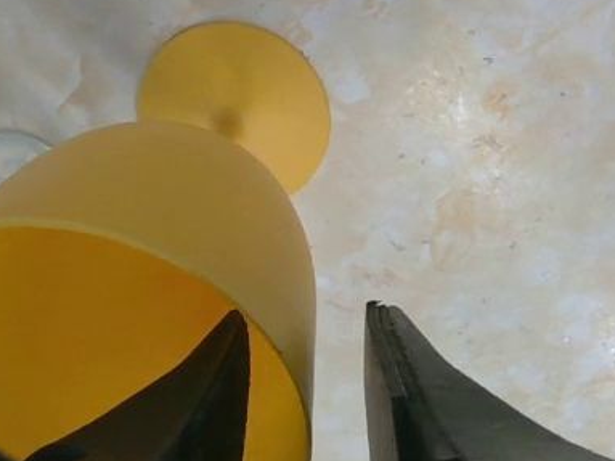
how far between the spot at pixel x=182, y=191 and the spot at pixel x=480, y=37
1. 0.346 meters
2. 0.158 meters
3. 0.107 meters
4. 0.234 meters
2
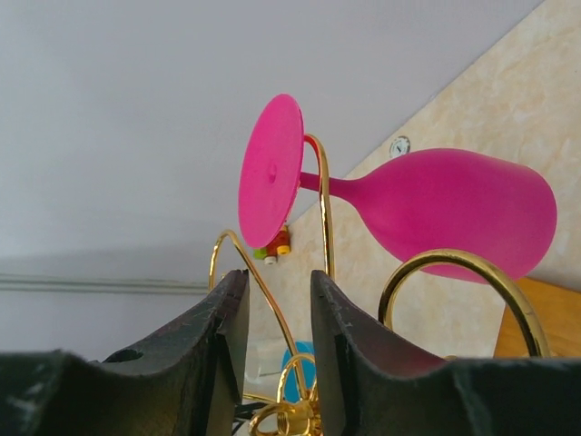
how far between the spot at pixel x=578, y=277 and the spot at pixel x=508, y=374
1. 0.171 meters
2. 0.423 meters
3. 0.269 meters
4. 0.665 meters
2
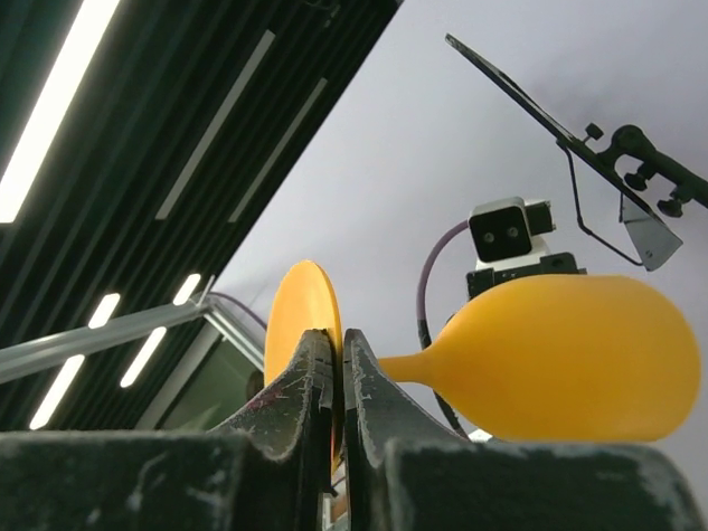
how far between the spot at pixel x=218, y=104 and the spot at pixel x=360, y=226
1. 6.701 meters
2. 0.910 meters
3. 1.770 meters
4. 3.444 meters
3
